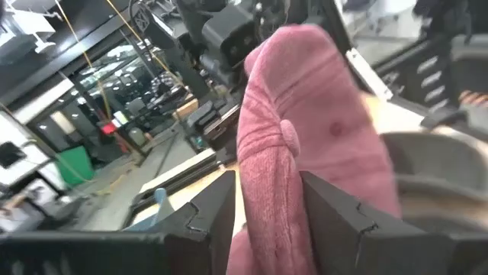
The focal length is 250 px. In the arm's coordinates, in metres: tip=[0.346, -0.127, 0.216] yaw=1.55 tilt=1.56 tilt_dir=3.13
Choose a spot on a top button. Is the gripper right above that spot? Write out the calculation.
Top button: at (289, 136)
Where the gripper would land: (268, 183)
Offset right in the image ≈ 0.018 m
Offset up in the image ≈ -0.005 m (measured in the arm's xy plane; from this camera angle, the point appears above the landing spot)
Image right, in the arm's axes = (cos(yaw), sin(yaw)) = (cos(1.55), sin(1.55)) = (0.021, 1.000)
Image up, in the arm's axes = (-sin(yaw), cos(yaw)) = (-1.000, 0.021)
Move = offset right * image right + offset up * image up = 0.018 * (0.021, 1.000) + (-0.005) * (-1.000, 0.021) = (0.005, 0.018) m
Target = tip + move = (0.346, -0.127) + (0.005, 0.018) = (0.351, -0.109) m
Distance to move = sqrt(0.005^2 + 0.018^2) = 0.019 m
Lined up (within 0.02 m)? 0.019 < 0.02, so yes
